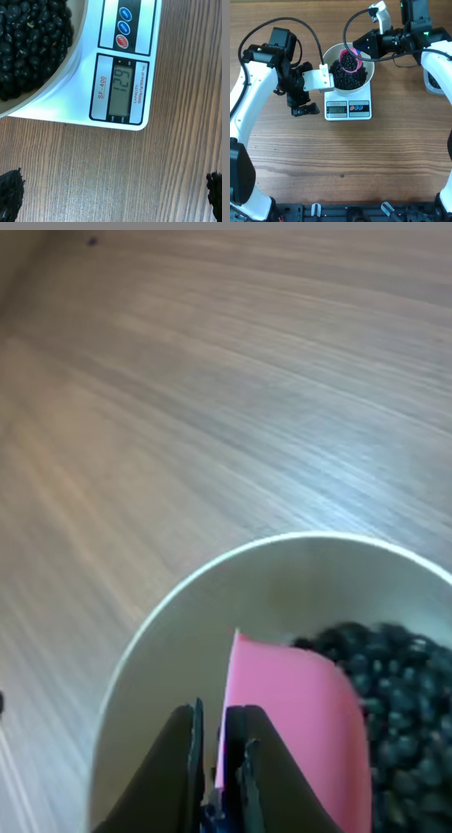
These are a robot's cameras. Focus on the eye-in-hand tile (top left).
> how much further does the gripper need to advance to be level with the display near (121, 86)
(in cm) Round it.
12 cm
